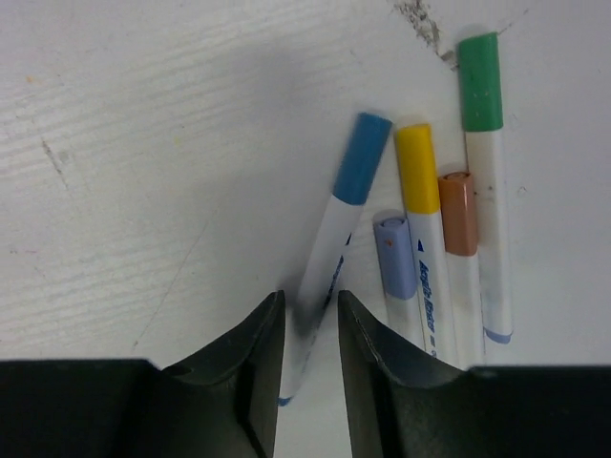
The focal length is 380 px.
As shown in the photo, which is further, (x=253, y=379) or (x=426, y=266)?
(x=426, y=266)

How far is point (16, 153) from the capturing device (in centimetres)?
12.3

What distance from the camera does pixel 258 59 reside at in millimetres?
122

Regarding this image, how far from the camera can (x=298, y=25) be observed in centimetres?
11.9

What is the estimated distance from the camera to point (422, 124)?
0.134 metres

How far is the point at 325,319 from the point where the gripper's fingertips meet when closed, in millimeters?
21

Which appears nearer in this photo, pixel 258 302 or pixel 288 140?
pixel 288 140

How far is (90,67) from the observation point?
0.383ft

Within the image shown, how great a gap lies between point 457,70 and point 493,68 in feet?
0.038

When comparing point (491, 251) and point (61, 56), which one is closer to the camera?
point (61, 56)

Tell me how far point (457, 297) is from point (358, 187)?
64mm

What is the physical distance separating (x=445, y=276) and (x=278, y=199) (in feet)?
0.237

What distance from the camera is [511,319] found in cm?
16.1

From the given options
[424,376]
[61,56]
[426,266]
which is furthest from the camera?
[426,266]

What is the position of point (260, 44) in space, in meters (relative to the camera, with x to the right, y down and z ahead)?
(-0.017, -0.061, 0.120)

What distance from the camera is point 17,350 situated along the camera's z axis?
14.8 centimetres

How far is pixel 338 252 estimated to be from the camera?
148 millimetres

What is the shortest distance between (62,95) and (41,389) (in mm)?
118

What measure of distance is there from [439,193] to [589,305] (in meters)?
0.101

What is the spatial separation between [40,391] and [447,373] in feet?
0.205

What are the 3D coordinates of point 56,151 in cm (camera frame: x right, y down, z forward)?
(-8.6, -2.8, 12.4)

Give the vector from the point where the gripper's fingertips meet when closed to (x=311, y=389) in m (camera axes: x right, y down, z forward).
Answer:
(0.001, 0.053, 0.022)

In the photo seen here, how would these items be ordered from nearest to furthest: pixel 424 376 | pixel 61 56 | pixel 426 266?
1. pixel 424 376
2. pixel 61 56
3. pixel 426 266

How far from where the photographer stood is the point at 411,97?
0.131 metres

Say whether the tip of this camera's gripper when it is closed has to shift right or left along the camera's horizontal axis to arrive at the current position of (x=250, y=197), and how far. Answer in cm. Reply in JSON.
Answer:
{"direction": "left", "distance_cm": 2.1}

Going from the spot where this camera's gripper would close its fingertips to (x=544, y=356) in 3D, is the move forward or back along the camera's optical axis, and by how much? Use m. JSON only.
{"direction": "forward", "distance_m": 0.031}

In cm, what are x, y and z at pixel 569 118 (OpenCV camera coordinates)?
(9.6, -4.4, 14.0)
